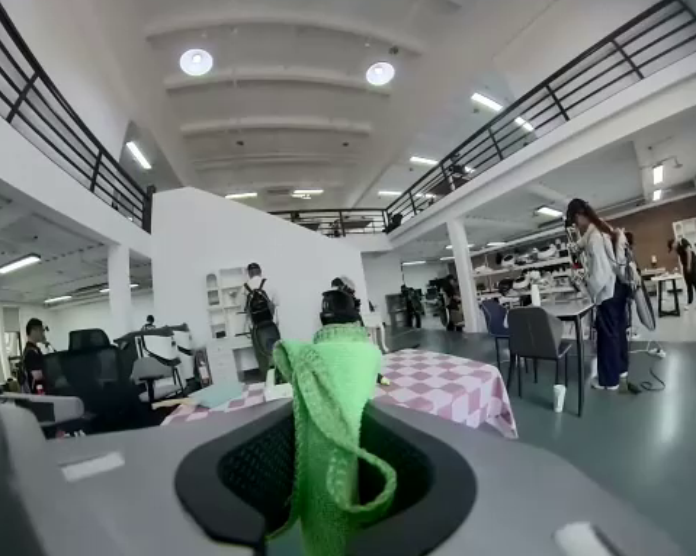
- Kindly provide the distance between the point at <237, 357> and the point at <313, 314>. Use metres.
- 1.54 m
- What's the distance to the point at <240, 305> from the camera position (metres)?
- 3.43 m
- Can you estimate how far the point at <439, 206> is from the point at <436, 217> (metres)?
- 0.30 m
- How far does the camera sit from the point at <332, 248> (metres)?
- 4.18 m
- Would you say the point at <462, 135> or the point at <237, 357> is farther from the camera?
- the point at <462, 135>
